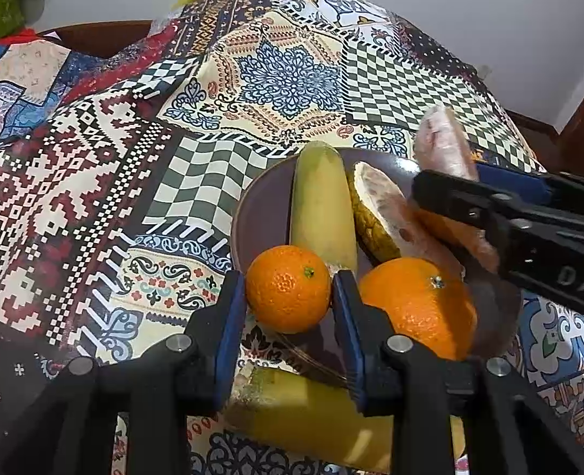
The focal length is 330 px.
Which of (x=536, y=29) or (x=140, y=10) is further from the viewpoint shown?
(x=536, y=29)

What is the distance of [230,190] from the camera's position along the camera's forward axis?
21.2cm

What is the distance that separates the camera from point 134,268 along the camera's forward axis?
159 millimetres

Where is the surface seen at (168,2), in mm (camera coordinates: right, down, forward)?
(-502, -919, 1015)

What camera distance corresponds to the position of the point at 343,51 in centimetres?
38.6

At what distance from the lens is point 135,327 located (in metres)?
0.14

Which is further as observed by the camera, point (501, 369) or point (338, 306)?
point (338, 306)

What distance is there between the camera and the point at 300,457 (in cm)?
13.2

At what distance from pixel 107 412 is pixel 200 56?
1.076ft

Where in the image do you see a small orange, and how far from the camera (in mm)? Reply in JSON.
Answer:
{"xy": [288, 289], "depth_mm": 112}

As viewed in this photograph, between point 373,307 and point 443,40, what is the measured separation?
5.335 feet

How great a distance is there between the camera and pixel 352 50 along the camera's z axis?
1.285 feet

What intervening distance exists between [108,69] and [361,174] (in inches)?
14.79

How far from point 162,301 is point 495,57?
185.8 cm

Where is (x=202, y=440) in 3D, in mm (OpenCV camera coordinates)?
(-39, 90, 123)

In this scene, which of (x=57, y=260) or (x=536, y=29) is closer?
(x=57, y=260)

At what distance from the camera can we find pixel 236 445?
0.425ft

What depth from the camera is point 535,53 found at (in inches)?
48.77
